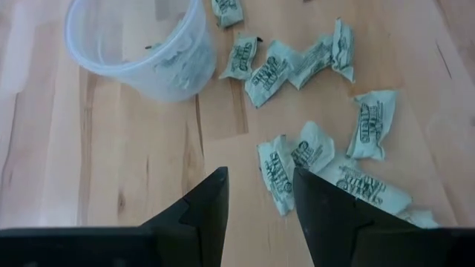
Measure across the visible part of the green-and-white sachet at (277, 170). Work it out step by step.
Real size ≈ 5.4 cm
Endpoints: (269, 142), (290, 210)
Size in pixels = sqrt((290 - 269)^2 + (210 - 142)^2) = 71 px
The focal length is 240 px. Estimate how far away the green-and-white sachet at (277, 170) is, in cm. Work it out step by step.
Depth = focal length * real size / size in pixels = 240 * 5.4 / 71 = 18.3 cm
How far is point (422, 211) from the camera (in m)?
0.165
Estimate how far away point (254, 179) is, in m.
0.199
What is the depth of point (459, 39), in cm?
19.4
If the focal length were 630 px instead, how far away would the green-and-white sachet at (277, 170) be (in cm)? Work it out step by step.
Depth = focal length * real size / size in pixels = 630 * 5.4 / 71 = 47.9 cm
